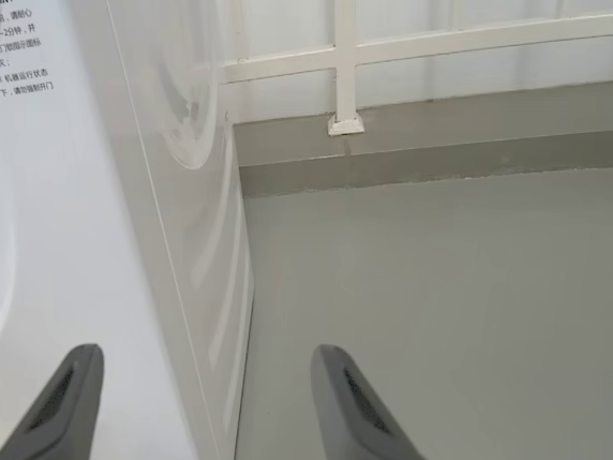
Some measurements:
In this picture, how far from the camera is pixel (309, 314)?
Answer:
Looks like 30.6 inches.
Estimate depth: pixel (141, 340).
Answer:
Roughly 13.1 inches.
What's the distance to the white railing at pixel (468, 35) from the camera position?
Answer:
44.9 inches, roughly.
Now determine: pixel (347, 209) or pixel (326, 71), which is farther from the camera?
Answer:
Pixel (326, 71) is farther.
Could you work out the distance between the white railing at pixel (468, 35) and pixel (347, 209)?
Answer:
Roughly 16.7 inches in a straight line.
